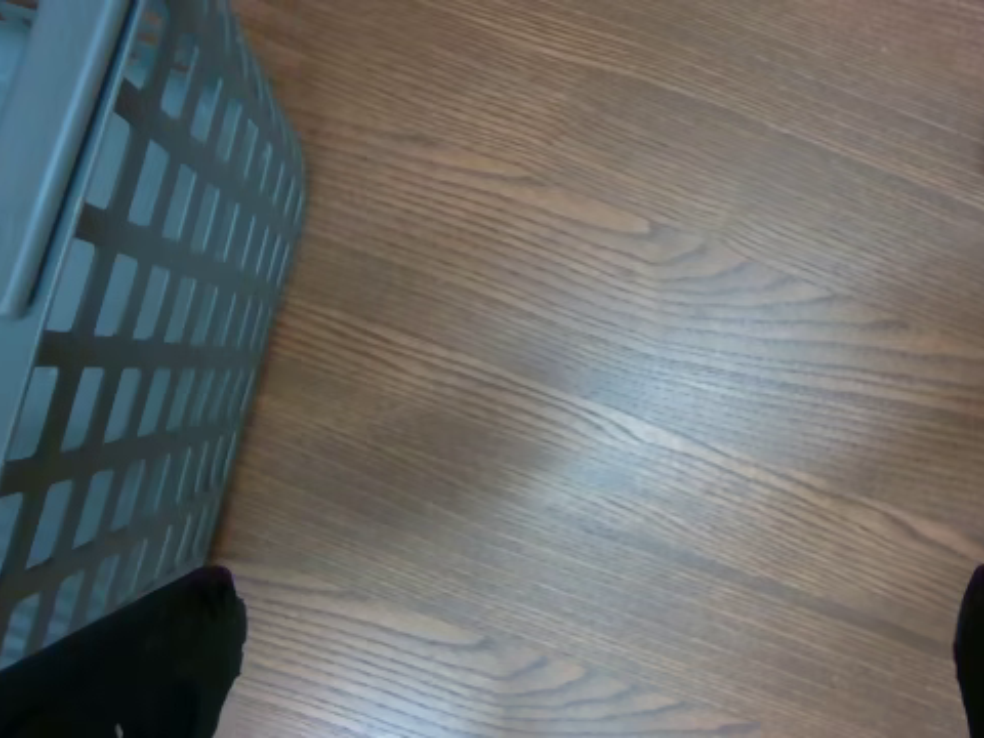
how much left or right till im lined up with the grey slatted basket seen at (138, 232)
Answer in a sentence.
Relative to the jaws, the side-to-side position of the grey slatted basket is 136 mm to the left.
Tell me the up/down offset of the grey slatted basket relative to the end effector's line of sight in the wrist image. Answer in a sentence.
In the gripper frame, the vertical correction needed to align with the grey slatted basket is 19 mm up.
In the approach direction, what's the distance between the fingertips and the grey slatted basket? Answer in a sentence.
In the pointing direction, the distance still to close between the jaws and the grey slatted basket is 136 mm.
